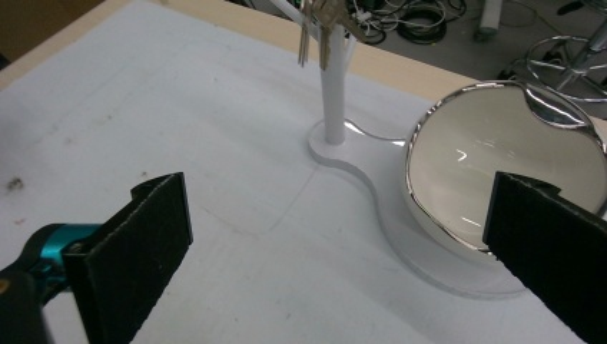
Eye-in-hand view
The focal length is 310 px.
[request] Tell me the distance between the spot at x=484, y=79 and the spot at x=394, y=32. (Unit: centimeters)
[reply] About 44.6 cm
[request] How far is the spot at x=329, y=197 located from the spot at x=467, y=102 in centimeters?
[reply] About 14.7 cm
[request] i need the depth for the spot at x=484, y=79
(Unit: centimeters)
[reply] About 122.1 cm
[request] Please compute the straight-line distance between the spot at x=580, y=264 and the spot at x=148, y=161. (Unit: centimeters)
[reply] About 38.0 cm
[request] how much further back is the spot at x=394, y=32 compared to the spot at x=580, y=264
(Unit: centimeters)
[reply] About 134.3 cm
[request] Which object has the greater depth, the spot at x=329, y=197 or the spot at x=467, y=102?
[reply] The spot at x=329, y=197
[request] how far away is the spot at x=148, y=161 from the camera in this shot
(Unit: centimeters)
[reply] About 36.0 cm
